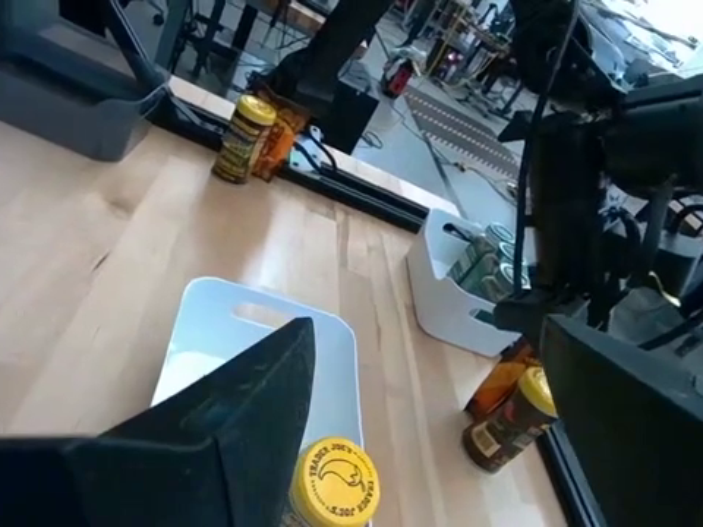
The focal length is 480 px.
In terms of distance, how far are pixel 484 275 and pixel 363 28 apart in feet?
1.103

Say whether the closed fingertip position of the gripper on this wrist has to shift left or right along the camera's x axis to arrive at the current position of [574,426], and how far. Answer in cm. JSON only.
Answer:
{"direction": "right", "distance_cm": 2.7}

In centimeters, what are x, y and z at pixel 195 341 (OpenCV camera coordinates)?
(-12.8, 6.4, 39.9)

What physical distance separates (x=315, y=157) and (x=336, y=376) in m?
0.455

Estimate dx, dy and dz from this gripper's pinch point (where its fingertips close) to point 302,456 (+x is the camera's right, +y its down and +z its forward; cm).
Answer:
(-4.2, 8.5, 14.7)

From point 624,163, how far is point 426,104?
5.028m

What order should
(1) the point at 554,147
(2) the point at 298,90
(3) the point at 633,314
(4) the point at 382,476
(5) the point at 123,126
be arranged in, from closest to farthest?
1. (1) the point at 554,147
2. (4) the point at 382,476
3. (5) the point at 123,126
4. (2) the point at 298,90
5. (3) the point at 633,314

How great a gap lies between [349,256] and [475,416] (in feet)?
0.846

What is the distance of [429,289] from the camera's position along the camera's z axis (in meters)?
0.589

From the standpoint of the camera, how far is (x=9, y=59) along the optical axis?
0.588m

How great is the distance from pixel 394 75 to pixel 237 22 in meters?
2.100

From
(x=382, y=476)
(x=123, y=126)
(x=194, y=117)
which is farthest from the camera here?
(x=194, y=117)

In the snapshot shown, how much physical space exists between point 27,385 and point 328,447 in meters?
0.217

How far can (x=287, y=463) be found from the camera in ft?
0.297

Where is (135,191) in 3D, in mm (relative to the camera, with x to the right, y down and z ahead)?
(-237, -80, 534)

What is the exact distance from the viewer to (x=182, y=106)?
0.670 meters

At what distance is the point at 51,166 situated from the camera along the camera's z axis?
50.2 centimetres

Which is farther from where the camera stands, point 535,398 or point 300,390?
point 535,398

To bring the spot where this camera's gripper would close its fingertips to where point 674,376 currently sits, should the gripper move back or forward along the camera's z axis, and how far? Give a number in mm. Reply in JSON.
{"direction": "back", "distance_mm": 36}

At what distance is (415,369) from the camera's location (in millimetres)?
527

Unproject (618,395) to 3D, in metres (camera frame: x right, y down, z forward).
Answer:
(0.044, 0.022, 0.076)

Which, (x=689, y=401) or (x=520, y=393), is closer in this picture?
(x=689, y=401)

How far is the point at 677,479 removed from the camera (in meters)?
0.062

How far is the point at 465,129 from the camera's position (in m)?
5.050

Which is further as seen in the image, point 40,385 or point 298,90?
point 298,90

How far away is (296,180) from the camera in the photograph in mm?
714

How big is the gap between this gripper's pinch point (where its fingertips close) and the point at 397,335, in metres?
0.457
